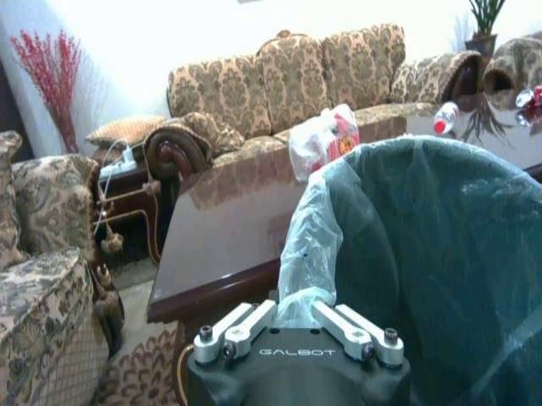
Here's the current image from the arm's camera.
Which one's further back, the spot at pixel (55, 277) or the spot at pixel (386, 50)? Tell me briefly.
The spot at pixel (386, 50) is the farther one.

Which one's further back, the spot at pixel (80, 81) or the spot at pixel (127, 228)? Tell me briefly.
The spot at pixel (80, 81) is the farther one.

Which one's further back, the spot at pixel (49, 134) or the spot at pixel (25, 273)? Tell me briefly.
The spot at pixel (49, 134) is the farther one.

